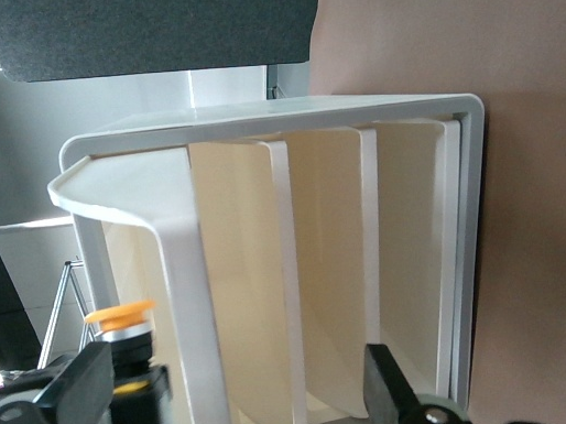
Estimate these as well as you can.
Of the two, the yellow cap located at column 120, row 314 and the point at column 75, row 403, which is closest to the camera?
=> Going with the point at column 75, row 403.
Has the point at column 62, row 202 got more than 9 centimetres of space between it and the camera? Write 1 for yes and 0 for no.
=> 1
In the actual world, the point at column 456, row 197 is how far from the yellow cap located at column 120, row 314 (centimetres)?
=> Best guess: 26.0 centimetres.
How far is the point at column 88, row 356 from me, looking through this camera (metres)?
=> Maybe 0.134 metres.
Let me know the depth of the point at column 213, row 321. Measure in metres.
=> The camera is 0.182 metres from the point at column 213, row 321.
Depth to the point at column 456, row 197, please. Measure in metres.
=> I'd estimate 0.333 metres.
